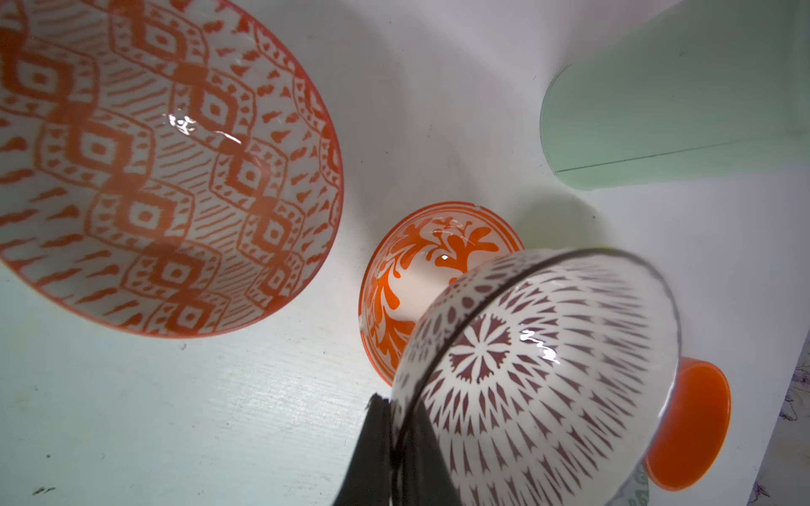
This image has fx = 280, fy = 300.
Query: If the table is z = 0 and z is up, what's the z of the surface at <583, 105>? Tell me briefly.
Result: The surface at <583, 105> is 40 mm above the table.
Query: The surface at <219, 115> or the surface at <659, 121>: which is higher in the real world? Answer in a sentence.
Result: Of the surface at <219, 115> and the surface at <659, 121>, the surface at <659, 121> is higher.
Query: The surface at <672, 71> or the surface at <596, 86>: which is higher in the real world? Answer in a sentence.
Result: Of the surface at <672, 71> and the surface at <596, 86>, the surface at <672, 71> is higher.
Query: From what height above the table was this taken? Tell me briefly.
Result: The camera is 208 mm above the table.
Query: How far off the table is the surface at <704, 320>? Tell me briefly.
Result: The surface at <704, 320> is 0 mm above the table.
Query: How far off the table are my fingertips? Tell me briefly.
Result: The tool tip's height over the table is 122 mm.
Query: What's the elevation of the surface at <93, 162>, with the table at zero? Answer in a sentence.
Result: Relative to the table, the height of the surface at <93, 162> is 54 mm.
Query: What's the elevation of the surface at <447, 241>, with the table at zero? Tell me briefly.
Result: The surface at <447, 241> is 26 mm above the table.
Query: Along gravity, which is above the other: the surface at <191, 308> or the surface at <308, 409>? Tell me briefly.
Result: The one that's higher is the surface at <191, 308>.
